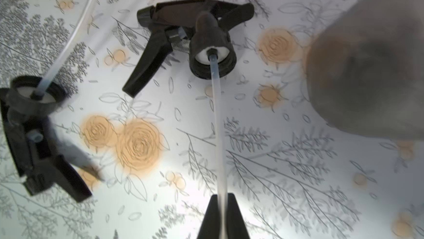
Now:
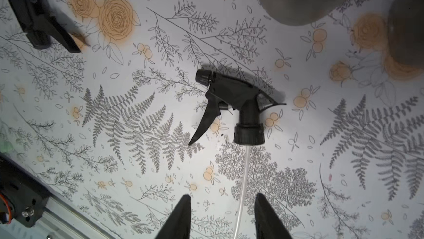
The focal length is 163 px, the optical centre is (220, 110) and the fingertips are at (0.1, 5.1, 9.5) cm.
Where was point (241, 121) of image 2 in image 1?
out of view
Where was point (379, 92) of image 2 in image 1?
out of view
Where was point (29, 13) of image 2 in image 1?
[30, 157]
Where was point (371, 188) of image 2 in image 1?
out of view
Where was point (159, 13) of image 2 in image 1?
[192, 134]
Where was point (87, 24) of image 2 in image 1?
[102, 154]
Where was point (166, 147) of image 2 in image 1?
out of view
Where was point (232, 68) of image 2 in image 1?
[296, 192]
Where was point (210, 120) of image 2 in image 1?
out of view
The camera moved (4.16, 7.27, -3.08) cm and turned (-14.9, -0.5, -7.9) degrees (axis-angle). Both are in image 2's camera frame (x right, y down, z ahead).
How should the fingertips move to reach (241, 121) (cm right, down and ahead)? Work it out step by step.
In image 1: out of view, so can't triangulate
Depth ≈ 16.3 cm
Right of the camera = (x - centre x) · depth / focal length = (241 - 220) · 16.3 / 163 = 2.1 cm
Down from the camera = (y - centre y) · depth / focal length = (121 - 110) · 16.3 / 163 = 1.1 cm
Offset = (right, down, depth) - fingertips = (2.1, 1.1, 16.3) - (0.1, 5.1, 9.5) = (2.0, -4.0, 6.8) cm
Is that point where the fingertips would close? no
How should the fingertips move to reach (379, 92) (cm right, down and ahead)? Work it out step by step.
In image 1: out of view, so can't triangulate
Depth ≈ 15.7 cm
Right of the camera = (x - centre x) · depth / focal length = (379 - 220) · 15.7 / 163 = 15.3 cm
Down from the camera = (y - centre y) · depth / focal length = (92 - 110) · 15.7 / 163 = -1.7 cm
Offset = (right, down, depth) - fingertips = (15.3, -1.7, 15.7) - (0.1, 5.1, 9.5) = (15.2, -6.8, 6.2) cm
Is that point where the fingertips would close? no
